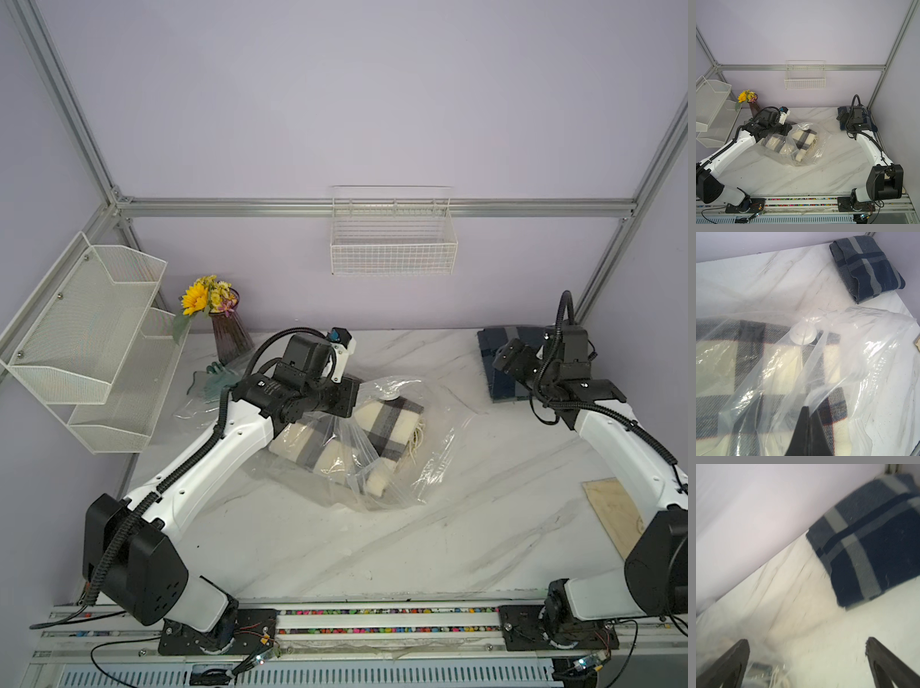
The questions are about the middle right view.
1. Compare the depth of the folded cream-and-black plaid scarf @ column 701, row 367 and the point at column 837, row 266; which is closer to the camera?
The folded cream-and-black plaid scarf @ column 701, row 367 is closer to the camera.
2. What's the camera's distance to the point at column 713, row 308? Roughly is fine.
12 inches from the camera.
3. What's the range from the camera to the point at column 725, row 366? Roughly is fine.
It's 8 inches away.
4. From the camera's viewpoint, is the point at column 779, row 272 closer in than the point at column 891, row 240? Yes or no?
yes
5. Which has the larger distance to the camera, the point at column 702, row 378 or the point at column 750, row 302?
That would be the point at column 750, row 302.
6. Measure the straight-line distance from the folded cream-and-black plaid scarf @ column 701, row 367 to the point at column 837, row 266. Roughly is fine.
20 inches
